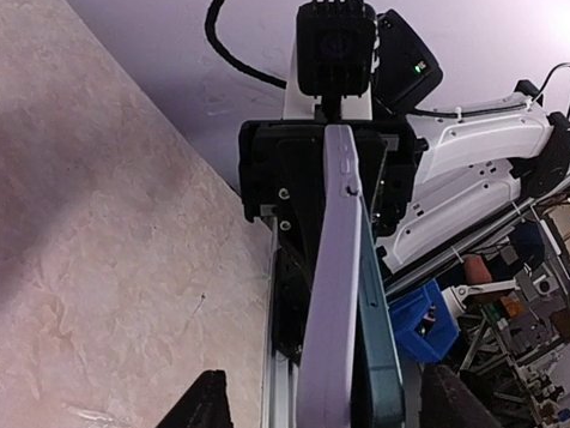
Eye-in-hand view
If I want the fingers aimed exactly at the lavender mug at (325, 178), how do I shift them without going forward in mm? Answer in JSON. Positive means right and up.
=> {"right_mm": null, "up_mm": null}
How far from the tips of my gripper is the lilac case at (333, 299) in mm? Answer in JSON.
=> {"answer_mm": 22}
